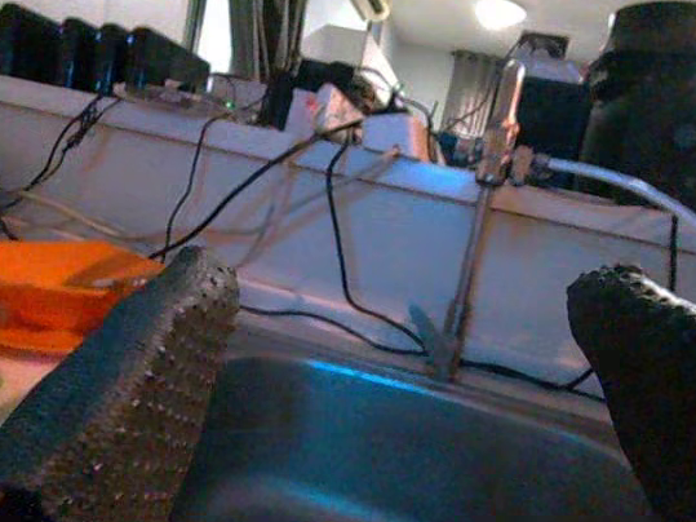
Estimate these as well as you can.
**Question:** Depth reading at the spot at pixel (403, 498)?
**Answer:** 550 mm

**Question:** Depth reading at the spot at pixel (279, 100)?
**Answer:** 688 mm

**Question:** Depth reading at the faucet located at (475, 248)?
**Answer:** 552 mm

**Question:** Depth reading at the spot at pixel (292, 113)?
**Answer:** 681 mm

